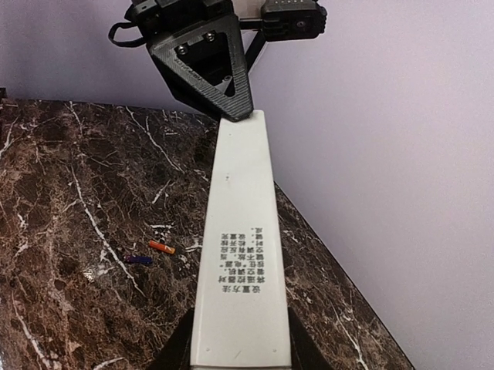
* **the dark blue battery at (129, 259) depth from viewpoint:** 14.1 inches.
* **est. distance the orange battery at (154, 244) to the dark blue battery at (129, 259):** 2.0 inches.
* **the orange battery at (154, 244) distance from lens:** 15.7 inches.
